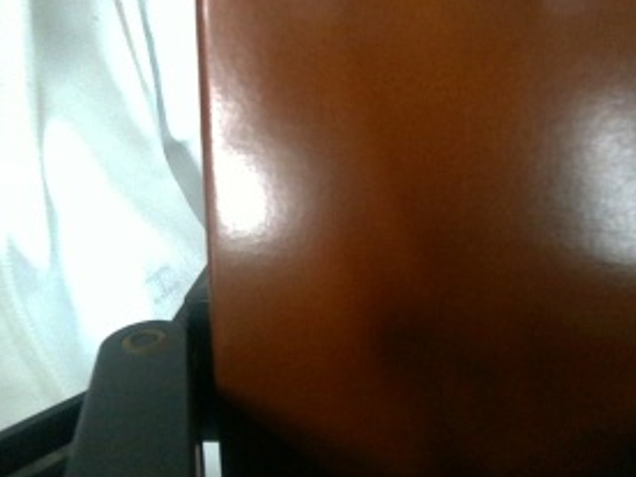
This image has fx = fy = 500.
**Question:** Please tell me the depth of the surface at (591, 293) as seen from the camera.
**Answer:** The surface at (591, 293) sits about 0.064 metres away.

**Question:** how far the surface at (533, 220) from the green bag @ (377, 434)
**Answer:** There isn't a green bag in this view.

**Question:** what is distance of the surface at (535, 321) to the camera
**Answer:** 0.066 metres, roughly.

